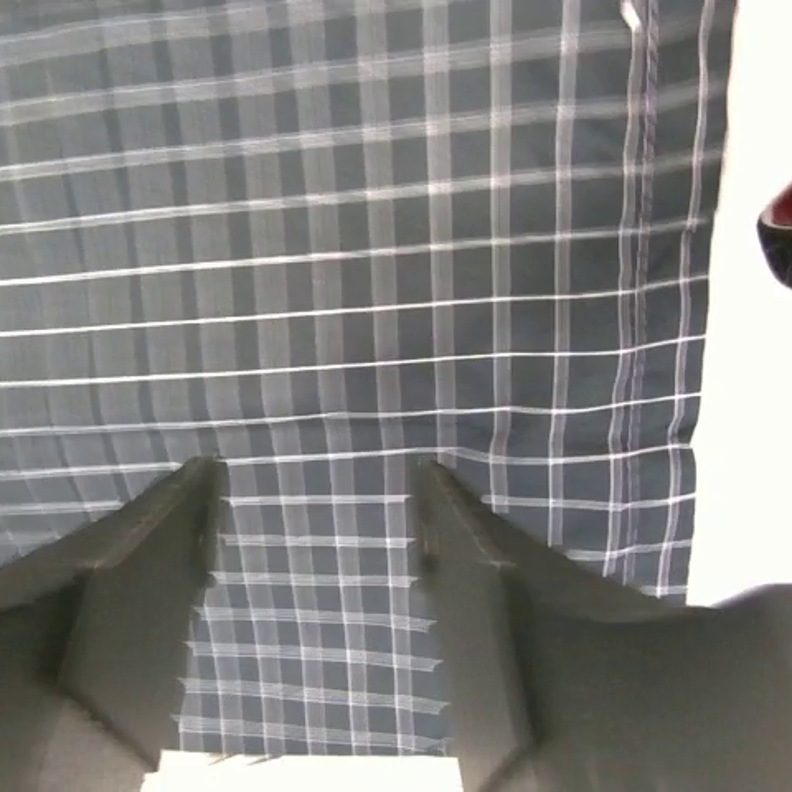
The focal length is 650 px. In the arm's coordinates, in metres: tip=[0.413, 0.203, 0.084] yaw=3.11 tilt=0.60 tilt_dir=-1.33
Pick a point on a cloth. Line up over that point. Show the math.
Cloth: at (294, 248)
Where the gripper would land: (356, 397)
Offset right in the picture ≈ -0.019 m
Offset up in the picture ≈ 0.045 m
Picture right, in the arm's axes = (cos(yaw), sin(yaw)) = (cos(3.11), sin(3.11)) = (-1.000, 0.032)
Picture up, in the arm's axes = (-sin(yaw), cos(yaw)) = (-0.032, -1.000)
Move = offset right × picture right + offset up × picture up = -0.019 × (-1.000, 0.032) + 0.045 × (-0.032, -1.000) = (0.018, -0.046) m
Goal = tip + move = (0.413, 0.203) + (0.018, -0.046) = (0.431, 0.157) m
Distance to move = √(0.018² + (-0.046)²) = 0.049 m
Lined up before the move (within 0.02 m)? 0.049 ≥ 0.02, so no
